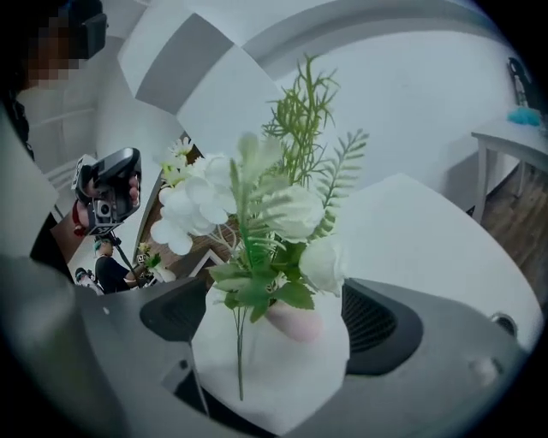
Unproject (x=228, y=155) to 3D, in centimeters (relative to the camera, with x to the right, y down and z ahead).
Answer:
(-17.6, -24.8, 48.2)

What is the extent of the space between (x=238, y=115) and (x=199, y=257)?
3.719 feet

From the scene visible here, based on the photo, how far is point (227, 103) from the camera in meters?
0.372

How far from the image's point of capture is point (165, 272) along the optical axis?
84.2 centimetres

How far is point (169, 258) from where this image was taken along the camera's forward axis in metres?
1.629

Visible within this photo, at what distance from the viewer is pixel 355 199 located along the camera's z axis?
0.413 m

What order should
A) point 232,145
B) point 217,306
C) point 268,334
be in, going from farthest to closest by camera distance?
point 232,145, point 217,306, point 268,334

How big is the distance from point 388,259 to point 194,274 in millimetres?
1151

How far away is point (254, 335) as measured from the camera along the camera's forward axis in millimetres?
216

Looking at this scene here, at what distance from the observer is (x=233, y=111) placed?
0.386m

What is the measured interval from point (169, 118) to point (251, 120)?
522 millimetres

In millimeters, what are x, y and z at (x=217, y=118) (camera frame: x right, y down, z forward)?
(-208, -379, 409)

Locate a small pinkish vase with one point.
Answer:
(296, 322)

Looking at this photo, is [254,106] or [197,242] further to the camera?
[197,242]

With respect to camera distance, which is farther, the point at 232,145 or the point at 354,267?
the point at 232,145

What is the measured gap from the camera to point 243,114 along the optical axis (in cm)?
38.6

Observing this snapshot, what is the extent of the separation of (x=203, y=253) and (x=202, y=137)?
957mm

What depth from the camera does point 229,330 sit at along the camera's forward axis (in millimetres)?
249
